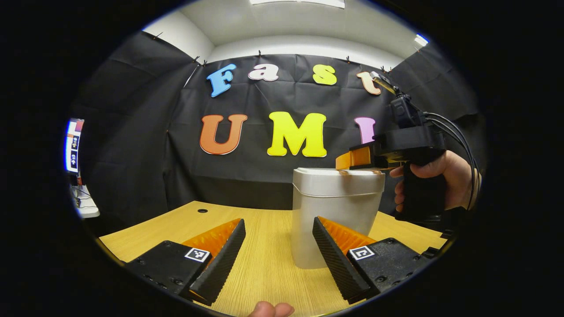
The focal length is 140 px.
camera depth of the surface at <270, 259> (cm) = 30.4
estimated depth of the surface at <322, 94> (cm) = 83.5
the light wooden tabletop at <269, 264> observed depth (cm) = 28.1
range to the surface at <221, 170> (cm) = 78.7
camera depth of the surface at <306, 67> (cm) = 83.3
straight-line distance the surface at <257, 148> to the surface at <270, 259> (cm) = 65.8
the surface at <303, 239> to the surface at <322, 94> dist (cm) = 94.4
closest between the surface at <269, 182> and the surface at <303, 239> = surface at <303, 239>
